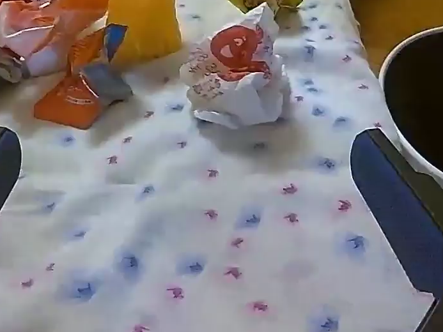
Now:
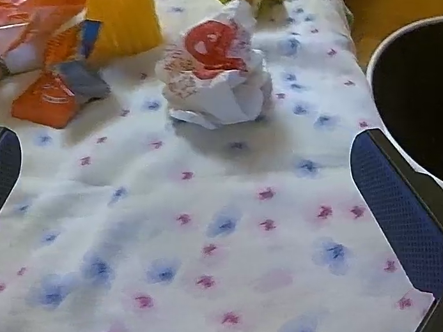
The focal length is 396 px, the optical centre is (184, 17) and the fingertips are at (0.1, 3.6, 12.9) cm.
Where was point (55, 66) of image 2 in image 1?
[80, 68]
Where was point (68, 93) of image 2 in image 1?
[93, 95]
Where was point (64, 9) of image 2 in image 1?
[87, 13]
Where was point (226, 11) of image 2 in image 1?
[251, 17]
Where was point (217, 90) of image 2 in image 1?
[242, 91]
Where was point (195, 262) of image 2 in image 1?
[223, 254]
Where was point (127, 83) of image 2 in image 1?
[150, 86]
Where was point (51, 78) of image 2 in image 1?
[76, 80]
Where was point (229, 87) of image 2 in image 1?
[254, 89]
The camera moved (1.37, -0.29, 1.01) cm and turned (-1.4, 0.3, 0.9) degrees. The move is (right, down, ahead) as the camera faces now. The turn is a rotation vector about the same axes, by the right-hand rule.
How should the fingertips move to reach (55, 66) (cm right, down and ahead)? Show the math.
In image 1: (80, 68)
Lens distortion: too large to triangulate
Depth ≈ 24.7 cm
Right of the camera ≈ -8.4 cm
Down from the camera ≈ 3.1 cm
From the fingertips = (right, down, depth) - fingertips = (-8.4, 3.1, 24.7) - (0.1, 3.6, 12.9) = (-8.5, -0.5, 11.8) cm
Between the fingers? no
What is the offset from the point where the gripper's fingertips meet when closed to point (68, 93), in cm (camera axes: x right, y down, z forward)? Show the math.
In image 1: (93, 95)
Lens distortion: too large to triangulate
Depth ≈ 24.9 cm
Right of the camera ≈ -7.6 cm
Down from the camera ≈ 5.0 cm
From the fingertips = (right, down, depth) - fingertips = (-7.6, 5.0, 24.9) - (0.1, 3.6, 12.9) = (-7.7, 1.4, 12.0) cm
Between the fingers? no
